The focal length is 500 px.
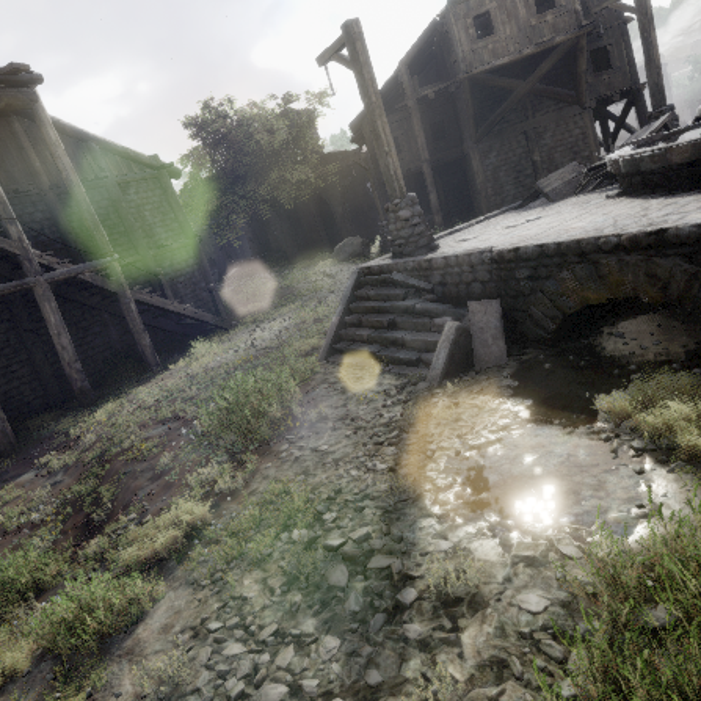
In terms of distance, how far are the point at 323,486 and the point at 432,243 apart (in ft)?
21.6

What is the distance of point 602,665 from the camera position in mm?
3113

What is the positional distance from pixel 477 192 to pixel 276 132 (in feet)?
37.3

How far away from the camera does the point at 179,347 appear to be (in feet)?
59.6

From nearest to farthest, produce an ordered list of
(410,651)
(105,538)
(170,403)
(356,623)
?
(410,651) → (356,623) → (105,538) → (170,403)

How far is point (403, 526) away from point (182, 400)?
7658 millimetres

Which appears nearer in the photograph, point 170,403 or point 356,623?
point 356,623

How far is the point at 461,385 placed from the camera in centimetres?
737

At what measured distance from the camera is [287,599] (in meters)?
4.32

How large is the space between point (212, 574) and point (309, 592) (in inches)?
45.9

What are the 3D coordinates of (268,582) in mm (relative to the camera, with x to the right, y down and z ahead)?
(-760, 2111, 4595)

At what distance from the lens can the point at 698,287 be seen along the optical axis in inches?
230

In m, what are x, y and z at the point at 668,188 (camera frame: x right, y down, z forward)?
(5.24, -2.69, 8.70)

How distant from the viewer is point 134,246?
17.9m

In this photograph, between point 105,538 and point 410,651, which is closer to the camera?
point 410,651

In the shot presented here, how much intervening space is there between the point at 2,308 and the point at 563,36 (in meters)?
22.8

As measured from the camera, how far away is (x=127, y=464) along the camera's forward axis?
869 cm

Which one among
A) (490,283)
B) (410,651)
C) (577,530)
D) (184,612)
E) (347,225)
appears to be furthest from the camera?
(347,225)

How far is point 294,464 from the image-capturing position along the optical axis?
6.67 m

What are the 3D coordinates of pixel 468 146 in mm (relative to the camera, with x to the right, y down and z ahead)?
(5481, -9680, 23995)

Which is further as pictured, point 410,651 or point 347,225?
point 347,225

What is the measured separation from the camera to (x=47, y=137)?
45.3 feet

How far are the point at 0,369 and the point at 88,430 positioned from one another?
4.74m
